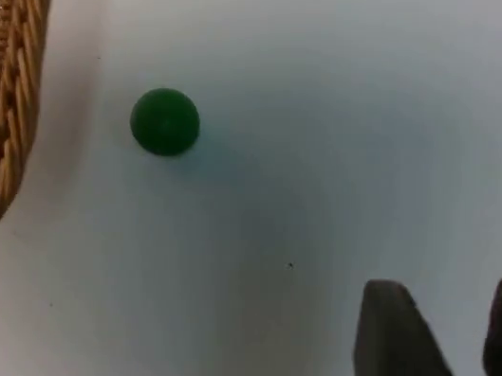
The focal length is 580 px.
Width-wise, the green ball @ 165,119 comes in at 4.4 cm.
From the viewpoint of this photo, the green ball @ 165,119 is 36.4 cm away.
